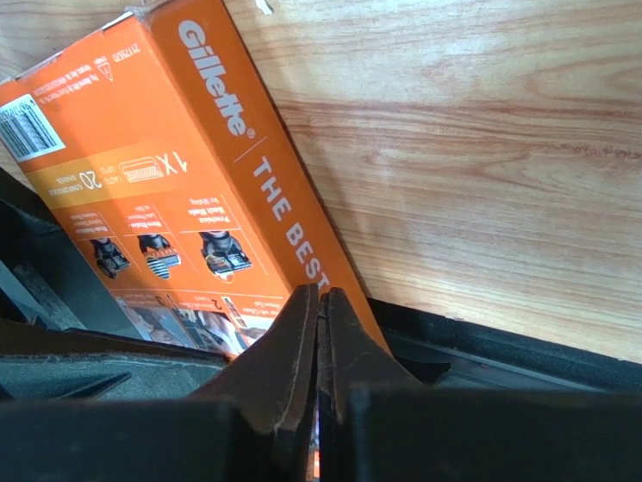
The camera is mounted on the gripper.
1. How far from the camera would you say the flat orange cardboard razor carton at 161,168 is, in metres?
Around 0.145 m.
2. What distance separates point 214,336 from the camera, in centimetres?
Maybe 19.0 cm.
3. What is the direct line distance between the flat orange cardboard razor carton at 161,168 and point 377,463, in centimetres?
approx 12.6 cm
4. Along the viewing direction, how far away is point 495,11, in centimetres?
Depth: 10.2 cm.
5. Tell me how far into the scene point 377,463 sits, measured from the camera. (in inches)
That's 1.2 in.
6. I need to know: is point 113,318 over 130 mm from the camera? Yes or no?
Yes
